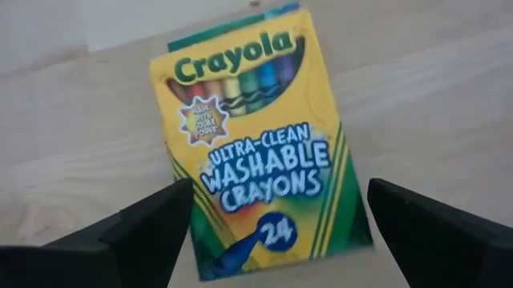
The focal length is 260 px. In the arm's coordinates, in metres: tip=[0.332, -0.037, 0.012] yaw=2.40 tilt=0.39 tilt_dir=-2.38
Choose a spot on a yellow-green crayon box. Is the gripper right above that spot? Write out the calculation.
Yellow-green crayon box: pixel (248, 137)
Where the gripper would land: (282, 191)
Offset right in the image ≈ -0.013 m
Offset up in the image ≈ 0.023 m
Image right, in the arm's axes = (cos(yaw), sin(yaw)) = (cos(2.40), sin(2.40)) = (-0.737, 0.675)
Image up, in the arm's axes = (-sin(yaw), cos(yaw)) = (-0.675, -0.737)
Move = offset right · image right + offset up · image up = -0.013 · (-0.737, 0.675) + 0.023 · (-0.675, -0.737) = (-0.006, -0.026) m
Target = tip + move = (0.332, -0.037) + (-0.006, -0.026) = (0.326, -0.063) m
Length of the move = √((-0.006)² + (-0.026)²) = 0.027 m
Lined up (within 0.02 m)? 0.027 ≥ 0.02, so no
